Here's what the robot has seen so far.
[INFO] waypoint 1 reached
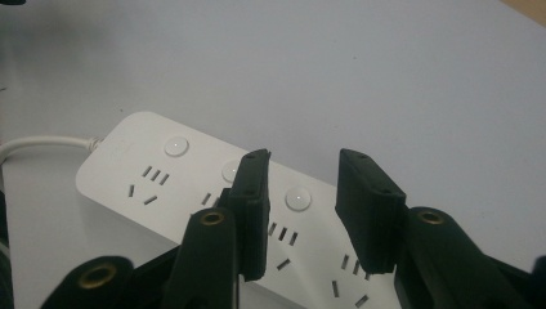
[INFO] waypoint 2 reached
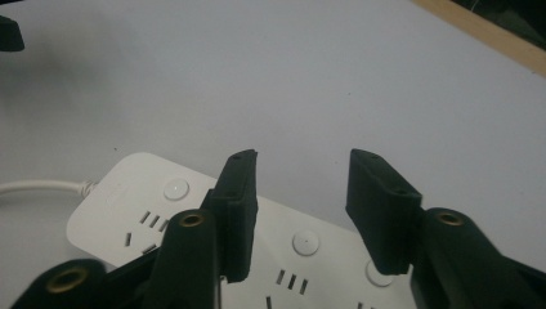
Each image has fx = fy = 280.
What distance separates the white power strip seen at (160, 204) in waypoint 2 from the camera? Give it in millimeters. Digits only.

169

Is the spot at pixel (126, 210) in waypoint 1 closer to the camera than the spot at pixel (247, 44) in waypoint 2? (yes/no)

Yes.

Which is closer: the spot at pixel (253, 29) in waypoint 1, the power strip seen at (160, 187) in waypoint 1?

power strip seen at (160, 187) in waypoint 1

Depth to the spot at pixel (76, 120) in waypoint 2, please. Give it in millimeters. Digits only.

245

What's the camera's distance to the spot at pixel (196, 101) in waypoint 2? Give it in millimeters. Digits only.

267

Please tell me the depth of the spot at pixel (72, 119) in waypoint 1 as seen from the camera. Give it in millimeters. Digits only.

231

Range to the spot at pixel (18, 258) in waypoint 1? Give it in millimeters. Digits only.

175

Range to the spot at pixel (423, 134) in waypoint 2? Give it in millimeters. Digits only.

257

